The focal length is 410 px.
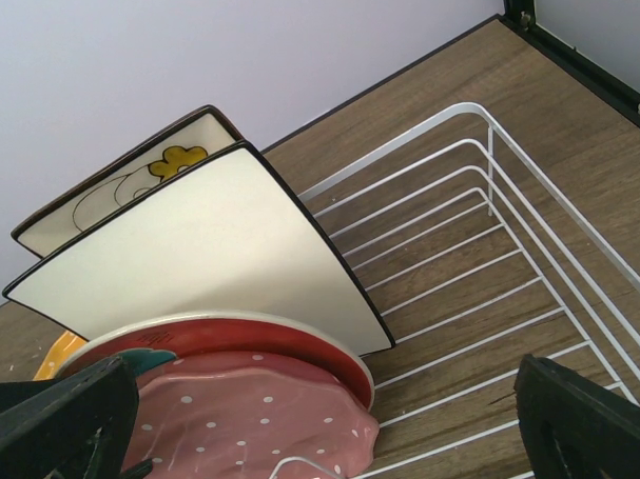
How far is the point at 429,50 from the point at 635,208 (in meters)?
0.396

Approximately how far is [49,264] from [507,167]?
421mm

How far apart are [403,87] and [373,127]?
0.256 feet

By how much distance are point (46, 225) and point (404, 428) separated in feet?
1.112

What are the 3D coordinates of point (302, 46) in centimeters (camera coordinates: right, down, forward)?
(-2.6, -27.5, 58.0)

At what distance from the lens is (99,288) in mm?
301

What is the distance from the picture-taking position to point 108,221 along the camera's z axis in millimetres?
274

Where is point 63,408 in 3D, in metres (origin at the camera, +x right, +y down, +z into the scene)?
(-0.044, 0.029, 0.071)

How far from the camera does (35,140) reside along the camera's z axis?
1.958ft

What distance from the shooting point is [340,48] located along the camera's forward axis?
594 millimetres

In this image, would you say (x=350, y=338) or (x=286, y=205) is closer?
(x=286, y=205)

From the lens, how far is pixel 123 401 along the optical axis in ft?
0.299

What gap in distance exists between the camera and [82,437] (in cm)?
7.7

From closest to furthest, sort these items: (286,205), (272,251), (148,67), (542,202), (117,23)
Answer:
(286,205) → (272,251) → (542,202) → (117,23) → (148,67)

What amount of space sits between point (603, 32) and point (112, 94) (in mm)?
632

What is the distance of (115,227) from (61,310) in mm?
87

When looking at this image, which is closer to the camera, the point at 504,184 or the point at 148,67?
the point at 504,184

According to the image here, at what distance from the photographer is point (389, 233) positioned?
450mm

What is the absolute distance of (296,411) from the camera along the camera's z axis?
10.45 inches

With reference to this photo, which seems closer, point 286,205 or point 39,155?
point 286,205

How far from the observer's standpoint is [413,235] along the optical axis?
0.436 m

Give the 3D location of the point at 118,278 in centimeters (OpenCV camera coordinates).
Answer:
(-14.7, 2.8, 29.8)

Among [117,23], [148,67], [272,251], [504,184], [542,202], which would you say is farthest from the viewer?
[148,67]
